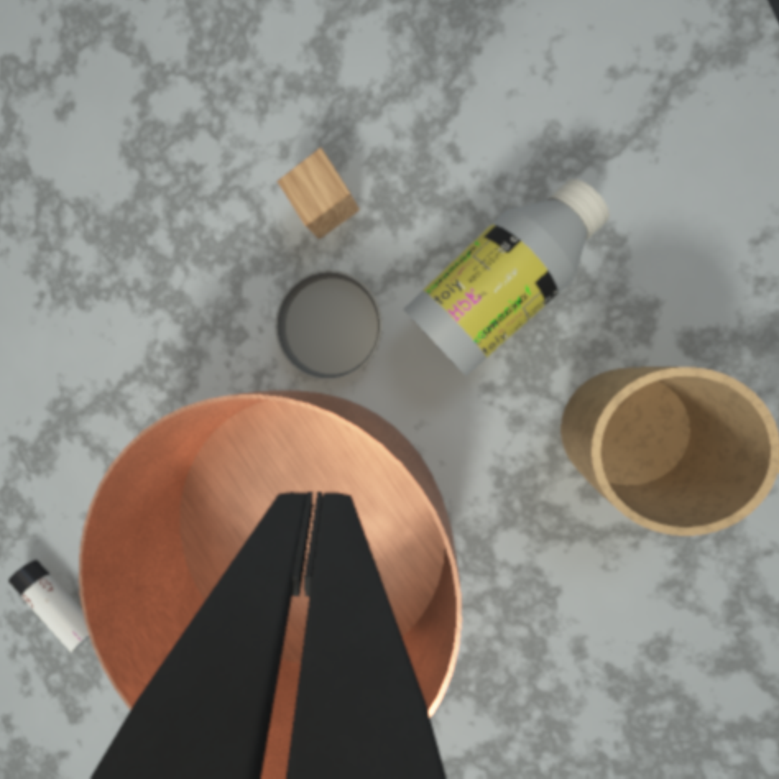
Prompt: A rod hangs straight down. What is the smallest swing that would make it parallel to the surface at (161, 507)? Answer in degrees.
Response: 6°

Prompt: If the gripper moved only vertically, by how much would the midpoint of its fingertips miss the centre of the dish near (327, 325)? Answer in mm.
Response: 69 millimeters

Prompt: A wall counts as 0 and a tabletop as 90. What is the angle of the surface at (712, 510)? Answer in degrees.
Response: 0°

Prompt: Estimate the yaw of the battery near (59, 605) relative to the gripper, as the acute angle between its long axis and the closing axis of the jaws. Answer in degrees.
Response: 42°

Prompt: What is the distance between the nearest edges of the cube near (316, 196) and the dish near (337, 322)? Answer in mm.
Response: 22 millimeters

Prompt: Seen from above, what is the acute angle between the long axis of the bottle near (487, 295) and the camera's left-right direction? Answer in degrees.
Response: 43°

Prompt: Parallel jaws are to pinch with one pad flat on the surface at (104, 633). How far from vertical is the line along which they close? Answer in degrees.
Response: 90°

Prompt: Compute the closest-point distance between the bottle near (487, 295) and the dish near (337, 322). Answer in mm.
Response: 16 millimeters

